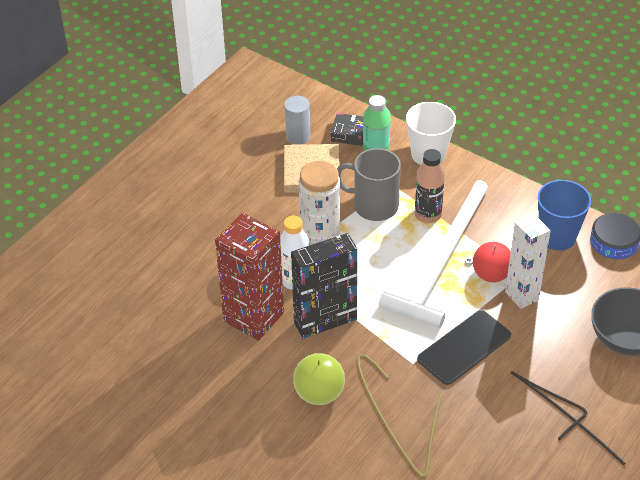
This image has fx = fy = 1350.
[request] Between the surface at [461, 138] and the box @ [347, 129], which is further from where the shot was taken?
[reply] The surface at [461, 138]
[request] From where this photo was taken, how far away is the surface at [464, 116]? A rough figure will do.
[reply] 13 feet
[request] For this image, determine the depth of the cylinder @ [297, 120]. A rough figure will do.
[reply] 8 feet
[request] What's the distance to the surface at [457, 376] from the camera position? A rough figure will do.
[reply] 7 feet
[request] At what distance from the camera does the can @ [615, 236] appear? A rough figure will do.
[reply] 8 feet
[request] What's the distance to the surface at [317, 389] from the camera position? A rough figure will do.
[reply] 7 feet
